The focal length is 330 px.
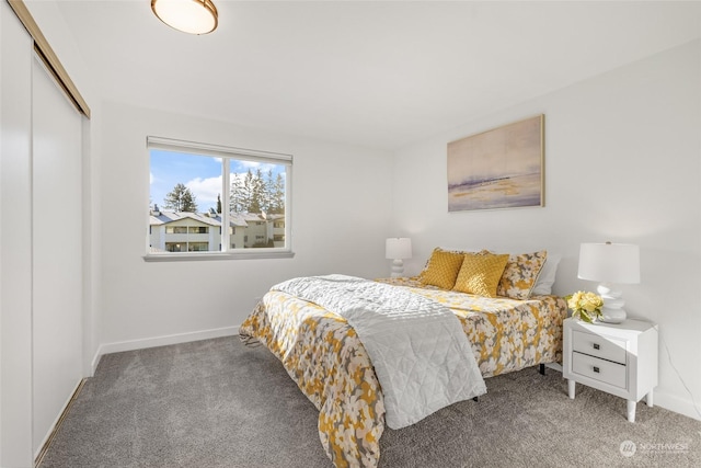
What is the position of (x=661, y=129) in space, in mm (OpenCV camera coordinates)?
(2160, -724, 2270)

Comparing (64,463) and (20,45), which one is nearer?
(20,45)

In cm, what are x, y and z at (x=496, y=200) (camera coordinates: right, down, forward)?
(150, -35, 335)

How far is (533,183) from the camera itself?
3.03m

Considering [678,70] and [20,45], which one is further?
[678,70]

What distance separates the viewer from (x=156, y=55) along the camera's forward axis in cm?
232

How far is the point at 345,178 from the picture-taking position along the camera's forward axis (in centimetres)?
446

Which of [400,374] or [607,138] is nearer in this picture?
[400,374]

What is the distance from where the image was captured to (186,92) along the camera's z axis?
9.51ft

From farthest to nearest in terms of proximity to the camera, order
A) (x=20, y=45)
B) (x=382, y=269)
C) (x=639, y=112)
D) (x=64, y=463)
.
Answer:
(x=382, y=269)
(x=639, y=112)
(x=64, y=463)
(x=20, y=45)

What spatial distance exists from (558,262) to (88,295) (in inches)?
152

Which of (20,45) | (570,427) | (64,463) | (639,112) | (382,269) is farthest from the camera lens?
(382,269)

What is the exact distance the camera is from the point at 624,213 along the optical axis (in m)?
2.44

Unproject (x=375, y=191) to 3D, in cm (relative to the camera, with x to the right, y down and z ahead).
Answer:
(36, -62, 471)

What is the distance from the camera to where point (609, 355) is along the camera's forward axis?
2.12m

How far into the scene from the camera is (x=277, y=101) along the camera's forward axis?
3.08 meters

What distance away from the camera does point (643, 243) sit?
92.0 inches

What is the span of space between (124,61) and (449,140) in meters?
3.22

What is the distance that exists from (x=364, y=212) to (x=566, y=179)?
2473 millimetres

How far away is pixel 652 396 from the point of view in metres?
2.22

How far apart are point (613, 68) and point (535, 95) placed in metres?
0.59

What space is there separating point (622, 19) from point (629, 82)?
0.70 metres

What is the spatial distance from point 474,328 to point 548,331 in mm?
834
